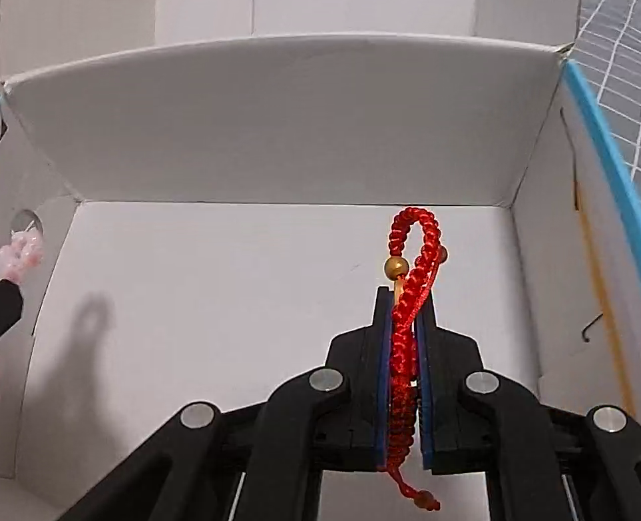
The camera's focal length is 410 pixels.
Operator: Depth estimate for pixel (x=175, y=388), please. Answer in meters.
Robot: 0.212
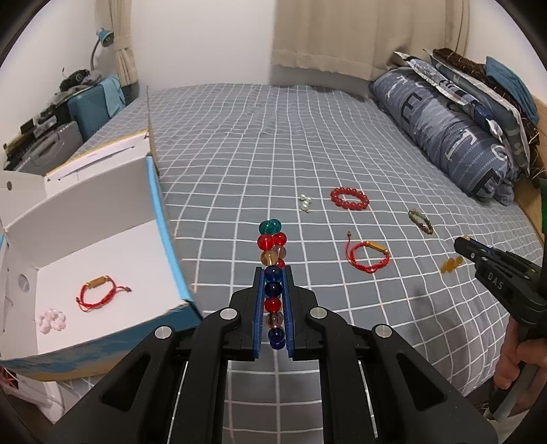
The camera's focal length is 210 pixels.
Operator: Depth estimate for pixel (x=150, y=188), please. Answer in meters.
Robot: 0.203
